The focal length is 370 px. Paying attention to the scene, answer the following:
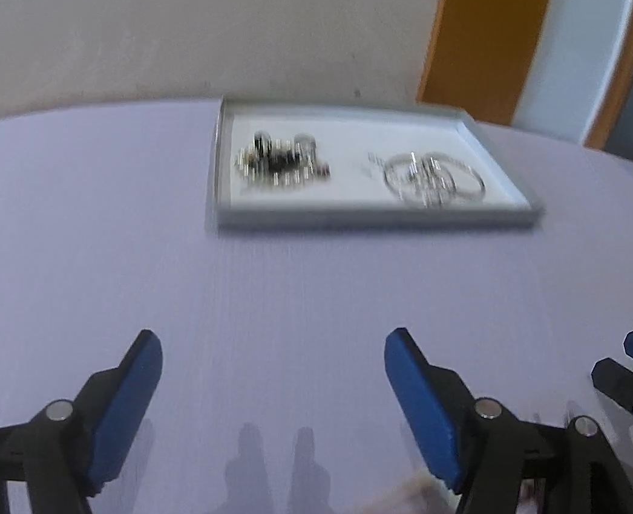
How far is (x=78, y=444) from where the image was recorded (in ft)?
0.198

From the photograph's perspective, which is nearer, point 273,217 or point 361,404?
point 361,404

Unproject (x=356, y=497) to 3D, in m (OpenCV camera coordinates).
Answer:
(0.024, 0.124, 0.163)

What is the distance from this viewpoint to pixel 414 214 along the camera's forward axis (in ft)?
0.959

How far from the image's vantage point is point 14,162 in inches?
12.00

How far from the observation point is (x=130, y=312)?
0.216m

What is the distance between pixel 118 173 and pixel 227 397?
239 mm

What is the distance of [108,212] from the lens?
27.3 centimetres

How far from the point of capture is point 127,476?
0.489ft

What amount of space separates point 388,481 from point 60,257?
269 millimetres

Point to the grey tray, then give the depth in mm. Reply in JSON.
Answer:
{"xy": [373, 217], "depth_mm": 290}

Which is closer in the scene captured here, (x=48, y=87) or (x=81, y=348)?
(x=81, y=348)

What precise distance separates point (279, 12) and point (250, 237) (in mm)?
293

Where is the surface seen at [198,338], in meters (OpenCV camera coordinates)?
(-0.071, 0.050, 0.213)

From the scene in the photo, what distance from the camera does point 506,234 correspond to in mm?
320

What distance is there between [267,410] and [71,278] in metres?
0.166

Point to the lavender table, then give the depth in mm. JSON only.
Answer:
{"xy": [95, 241], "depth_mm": 250}

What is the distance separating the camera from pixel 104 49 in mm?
364

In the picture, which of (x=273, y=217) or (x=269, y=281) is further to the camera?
(x=273, y=217)
